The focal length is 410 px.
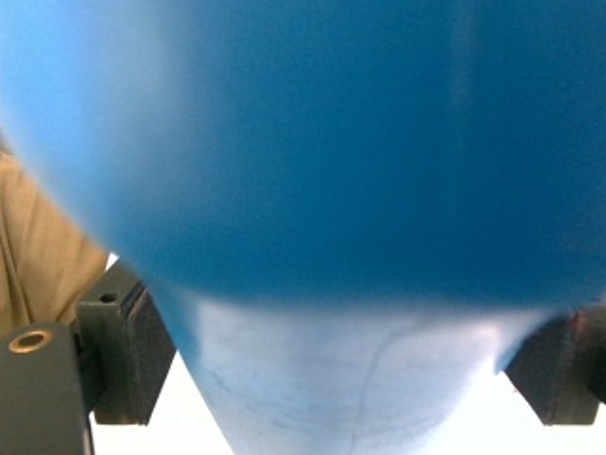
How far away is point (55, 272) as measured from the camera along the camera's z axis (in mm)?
310

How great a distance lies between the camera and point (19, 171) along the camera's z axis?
0.322 meters

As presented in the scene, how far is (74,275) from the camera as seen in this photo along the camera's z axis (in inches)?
12.42

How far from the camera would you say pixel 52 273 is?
1.014 ft

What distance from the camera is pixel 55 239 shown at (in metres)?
0.313

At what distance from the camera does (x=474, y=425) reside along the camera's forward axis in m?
0.156

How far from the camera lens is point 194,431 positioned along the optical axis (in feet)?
0.506

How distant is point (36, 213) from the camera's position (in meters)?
0.313

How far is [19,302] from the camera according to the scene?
0.292 meters
